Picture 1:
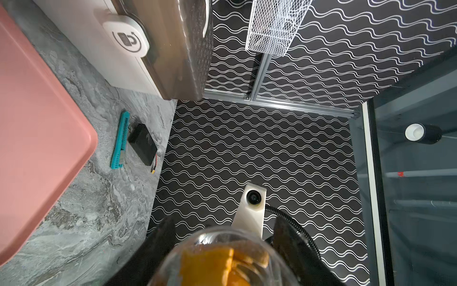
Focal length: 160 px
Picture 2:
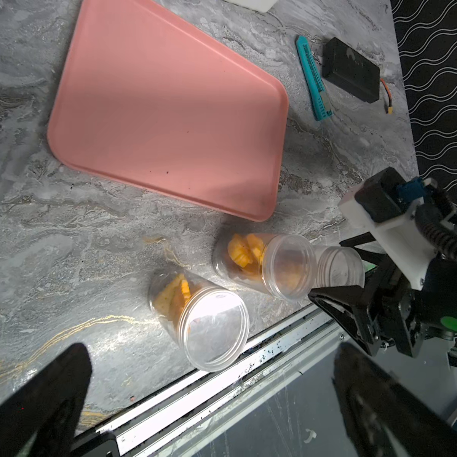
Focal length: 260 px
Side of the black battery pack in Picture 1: left.
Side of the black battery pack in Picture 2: right.
